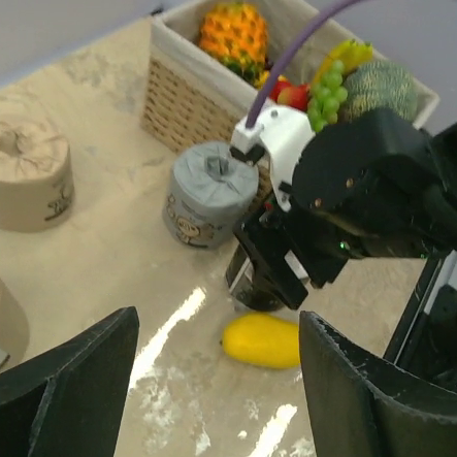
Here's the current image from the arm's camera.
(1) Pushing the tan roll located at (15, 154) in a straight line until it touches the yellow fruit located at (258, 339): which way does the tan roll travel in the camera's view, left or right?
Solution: right
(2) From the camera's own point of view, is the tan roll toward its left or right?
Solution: left
